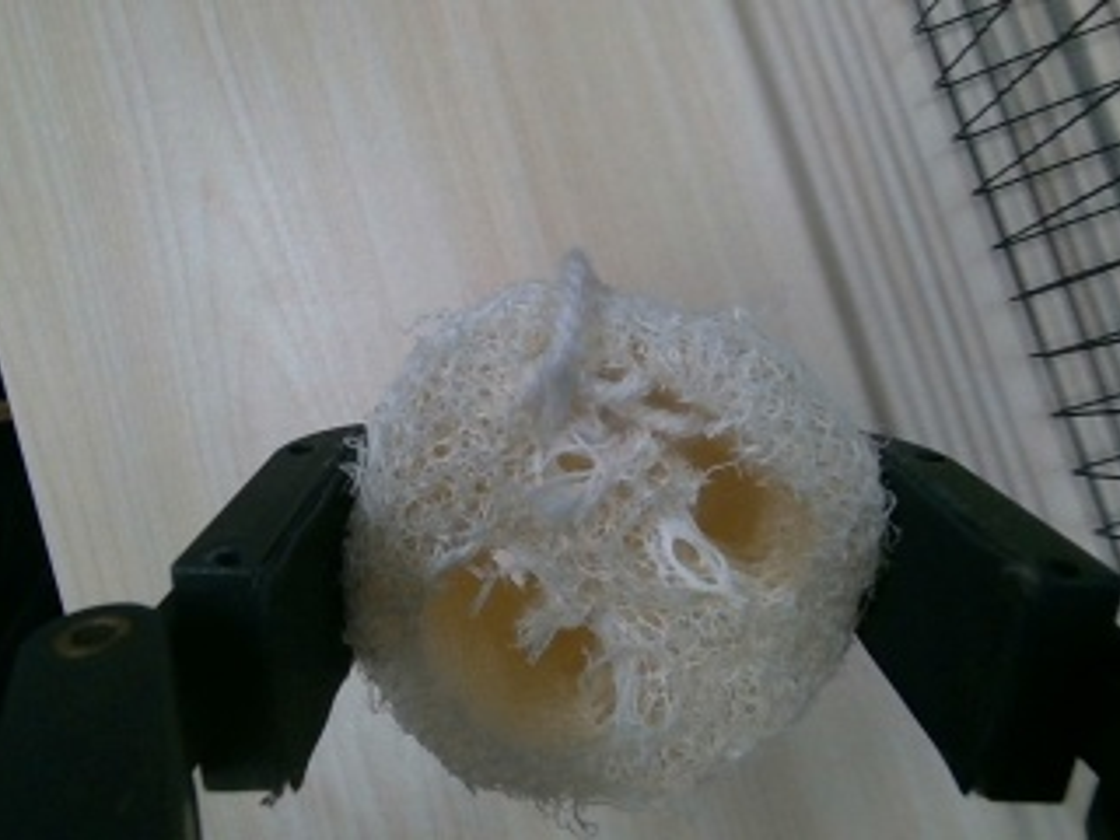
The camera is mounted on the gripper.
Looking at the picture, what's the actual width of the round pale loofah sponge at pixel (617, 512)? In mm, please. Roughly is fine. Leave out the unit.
52
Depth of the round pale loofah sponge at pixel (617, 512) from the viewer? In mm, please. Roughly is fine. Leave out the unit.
70
